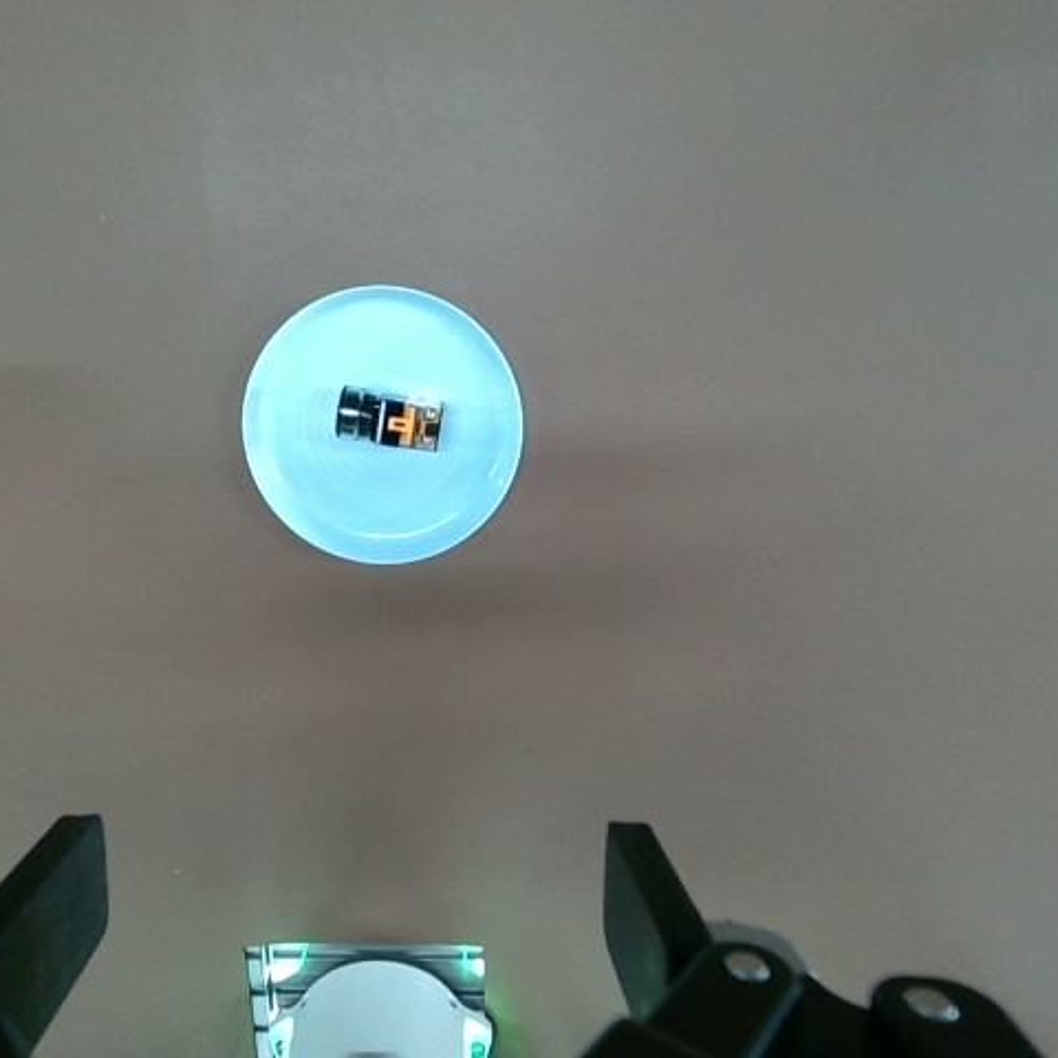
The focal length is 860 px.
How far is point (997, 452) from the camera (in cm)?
57.6
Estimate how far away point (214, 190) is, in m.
0.541
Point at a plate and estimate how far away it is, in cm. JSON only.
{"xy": [316, 472], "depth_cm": 58.8}
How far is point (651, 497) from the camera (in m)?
0.591
